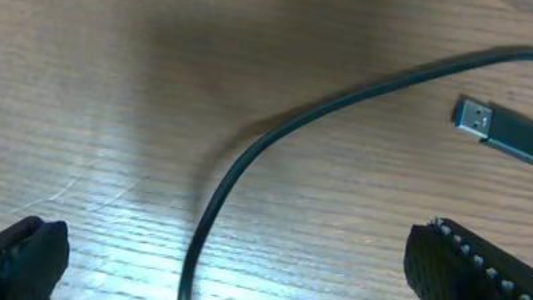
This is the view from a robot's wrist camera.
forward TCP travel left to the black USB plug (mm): 79
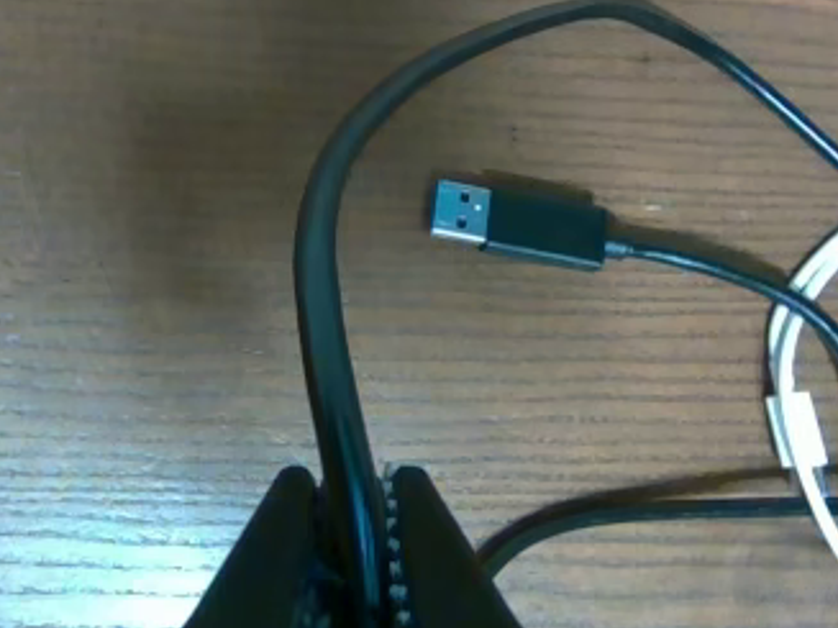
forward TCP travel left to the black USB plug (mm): 96
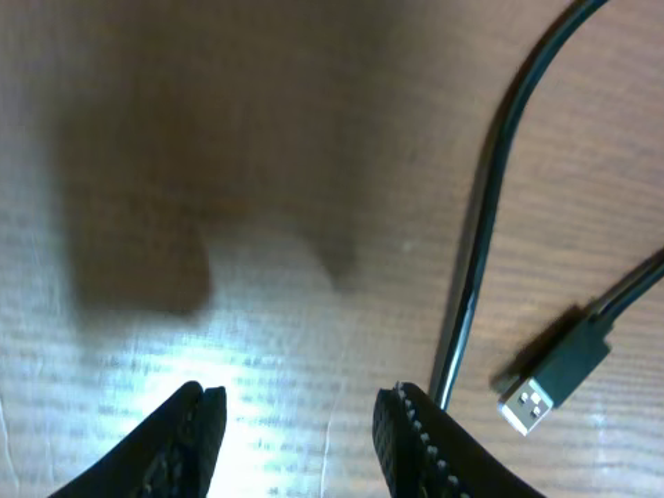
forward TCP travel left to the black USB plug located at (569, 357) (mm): 41
